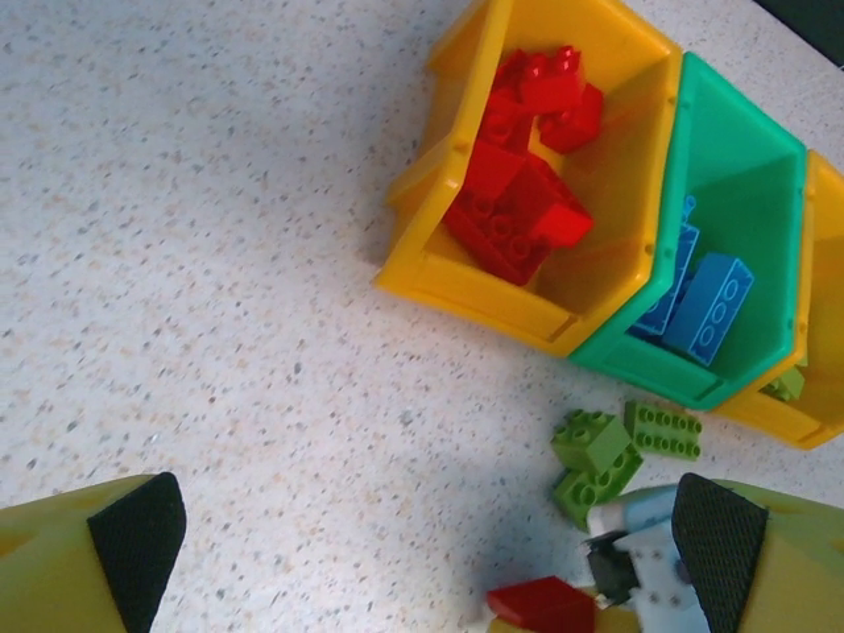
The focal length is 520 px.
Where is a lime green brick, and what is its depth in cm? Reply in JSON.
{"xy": [582, 491], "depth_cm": 30.5}
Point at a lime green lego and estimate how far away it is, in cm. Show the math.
Pixel: (663, 431)
Edges: (658, 453), (667, 410)
Apparent size = √((667 − 658)² + (453 − 410)²) = 44 px
True size ≈ 2.9 cm
Depth = focal length × true size / apparent size = 520 × 2.9 / 44 = 34.3 cm
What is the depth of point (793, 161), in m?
0.326
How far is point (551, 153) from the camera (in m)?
0.332
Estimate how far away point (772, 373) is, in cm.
31.0
